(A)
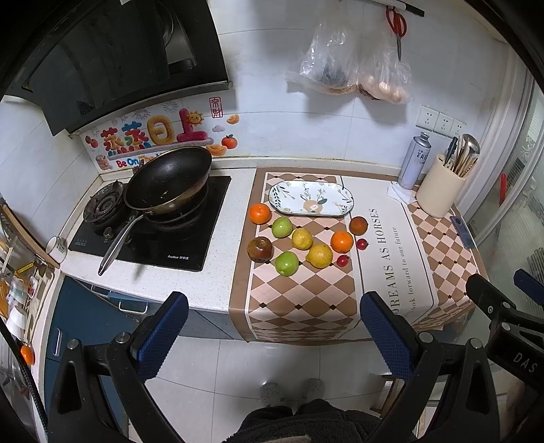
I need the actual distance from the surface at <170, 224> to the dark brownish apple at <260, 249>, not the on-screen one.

32.2 cm

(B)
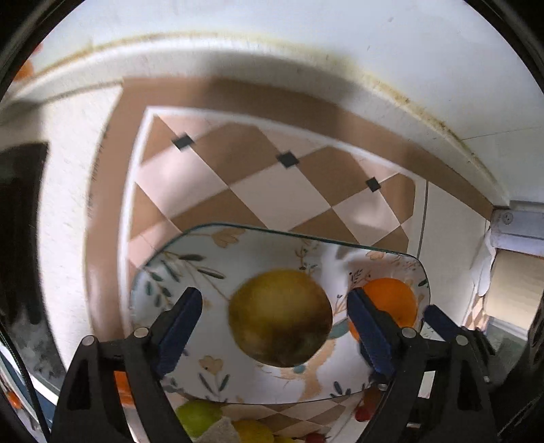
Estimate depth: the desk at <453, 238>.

20.4 cm

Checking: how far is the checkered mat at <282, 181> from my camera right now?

14.9 cm

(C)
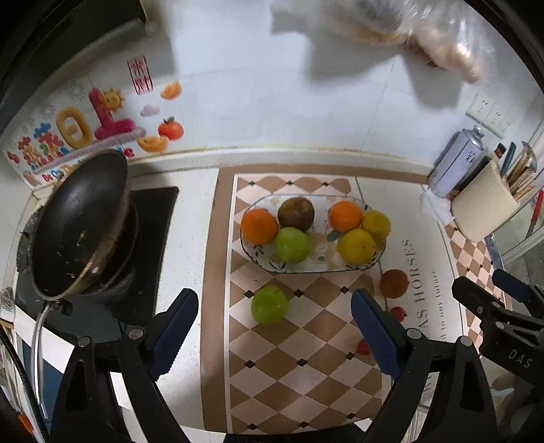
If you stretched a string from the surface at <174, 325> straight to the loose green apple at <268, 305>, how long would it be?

22.3 cm

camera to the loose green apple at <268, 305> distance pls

29.1 cm

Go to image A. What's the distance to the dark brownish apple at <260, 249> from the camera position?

51.9 cm

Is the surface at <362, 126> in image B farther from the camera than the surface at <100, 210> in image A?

no

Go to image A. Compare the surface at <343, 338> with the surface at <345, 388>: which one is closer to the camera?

the surface at <343, 338>

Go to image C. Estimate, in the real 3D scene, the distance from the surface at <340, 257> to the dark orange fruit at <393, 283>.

11.2 cm

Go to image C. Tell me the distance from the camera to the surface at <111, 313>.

29.8 cm

